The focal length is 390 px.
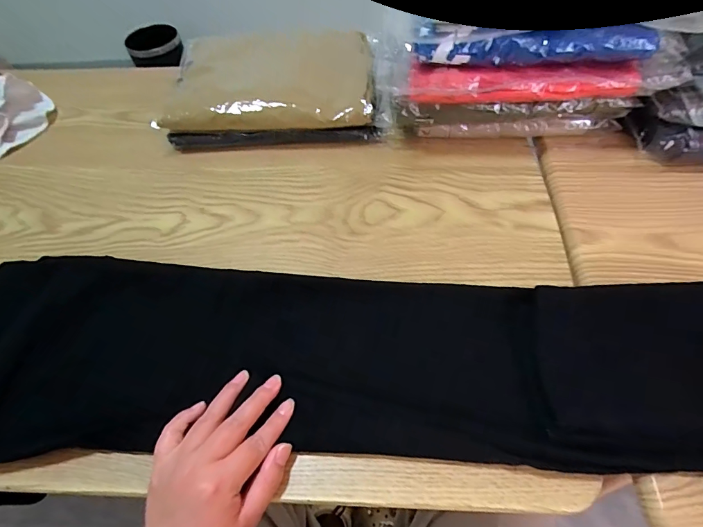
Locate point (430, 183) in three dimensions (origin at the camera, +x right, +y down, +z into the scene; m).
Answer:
(0.094, -0.094, 0.458)

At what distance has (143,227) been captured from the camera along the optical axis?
17.33 inches

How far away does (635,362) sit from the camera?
0.32 m

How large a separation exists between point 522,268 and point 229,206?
0.33 meters

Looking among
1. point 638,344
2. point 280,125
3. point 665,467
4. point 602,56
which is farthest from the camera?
point 280,125

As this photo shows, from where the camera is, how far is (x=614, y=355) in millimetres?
324

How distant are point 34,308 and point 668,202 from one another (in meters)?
0.65

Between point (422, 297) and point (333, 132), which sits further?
point (333, 132)

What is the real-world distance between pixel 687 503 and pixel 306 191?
1.421ft

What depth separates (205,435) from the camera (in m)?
0.29

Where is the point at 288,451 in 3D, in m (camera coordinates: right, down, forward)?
(-0.049, 0.144, 0.299)

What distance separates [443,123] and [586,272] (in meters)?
0.23

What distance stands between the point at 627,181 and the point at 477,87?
0.20 metres

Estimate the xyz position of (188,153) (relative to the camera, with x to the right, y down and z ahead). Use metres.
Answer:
(-0.213, -0.144, 0.508)

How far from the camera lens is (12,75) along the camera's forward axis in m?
0.56

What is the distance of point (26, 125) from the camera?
1.851 ft

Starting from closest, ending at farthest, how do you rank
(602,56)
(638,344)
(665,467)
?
(665,467)
(638,344)
(602,56)

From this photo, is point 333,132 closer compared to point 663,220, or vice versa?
point 663,220

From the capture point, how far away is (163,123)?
1.574ft

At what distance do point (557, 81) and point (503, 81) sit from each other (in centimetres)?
5.5

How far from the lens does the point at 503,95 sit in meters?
0.42

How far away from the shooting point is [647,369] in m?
0.32
